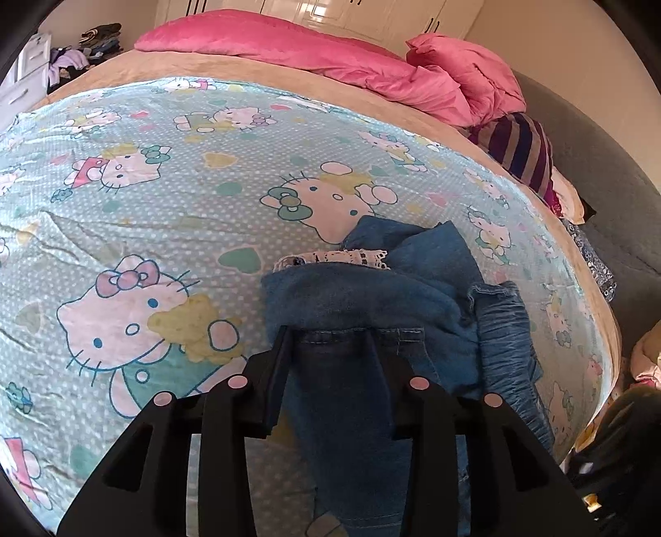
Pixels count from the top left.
Please report the distance between the lens and pixel (x=138, y=203). -> Approximately 0.155 metres.
Tell me the distance from the viewpoint to the cartoon-print blanket at pixel (x=165, y=207). -> Approximately 0.163 metres.
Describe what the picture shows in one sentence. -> A black two-fingered gripper is positioned over a blue denim garment lying on a light blue Hello Kitty sheet on a bed, with a pink duvet and a striped pillow farther back.
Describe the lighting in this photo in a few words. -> Soft, fairly even indoor light
I'd like to know which is nearer the camera: pixel (x=420, y=211) or the spot at pixel (x=372, y=298). -> The spot at pixel (x=372, y=298).
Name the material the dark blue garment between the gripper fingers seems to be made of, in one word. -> Denim
